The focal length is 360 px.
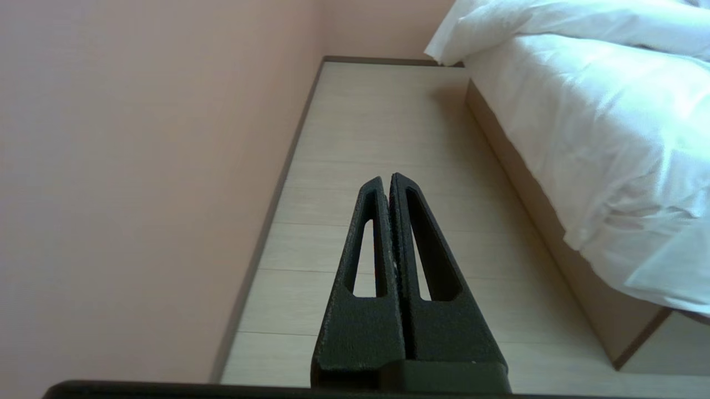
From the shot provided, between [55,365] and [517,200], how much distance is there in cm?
130.1

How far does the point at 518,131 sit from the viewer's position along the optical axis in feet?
3.120

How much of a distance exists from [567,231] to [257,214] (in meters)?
0.751

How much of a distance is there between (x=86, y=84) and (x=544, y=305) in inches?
40.46

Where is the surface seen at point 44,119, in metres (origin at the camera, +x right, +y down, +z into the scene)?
(-0.275, -0.074, 0.316)

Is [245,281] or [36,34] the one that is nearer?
[36,34]

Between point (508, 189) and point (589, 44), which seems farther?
point (508, 189)

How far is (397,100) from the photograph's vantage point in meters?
2.007

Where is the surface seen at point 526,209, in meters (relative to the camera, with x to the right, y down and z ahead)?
(0.589, 0.022, 1.238)

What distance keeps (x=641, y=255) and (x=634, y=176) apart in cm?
12.5

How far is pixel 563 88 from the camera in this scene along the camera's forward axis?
0.735 meters

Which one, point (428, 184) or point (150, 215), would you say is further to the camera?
point (428, 184)

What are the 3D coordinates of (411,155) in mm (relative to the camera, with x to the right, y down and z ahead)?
(235, -203, 1528)

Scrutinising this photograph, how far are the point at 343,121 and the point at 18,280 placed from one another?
5.126 ft

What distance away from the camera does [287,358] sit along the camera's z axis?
802 millimetres

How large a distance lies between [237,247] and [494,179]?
3.290 feet

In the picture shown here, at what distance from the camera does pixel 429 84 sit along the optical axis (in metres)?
2.215

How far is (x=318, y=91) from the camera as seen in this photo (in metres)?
2.068

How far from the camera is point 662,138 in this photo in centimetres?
51.0

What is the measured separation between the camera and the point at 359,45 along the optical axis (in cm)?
251.2

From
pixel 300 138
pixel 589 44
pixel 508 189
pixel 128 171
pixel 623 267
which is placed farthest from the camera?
pixel 300 138

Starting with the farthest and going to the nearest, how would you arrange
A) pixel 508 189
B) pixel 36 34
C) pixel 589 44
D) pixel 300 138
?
pixel 300 138
pixel 508 189
pixel 589 44
pixel 36 34

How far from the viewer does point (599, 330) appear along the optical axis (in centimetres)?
84.2
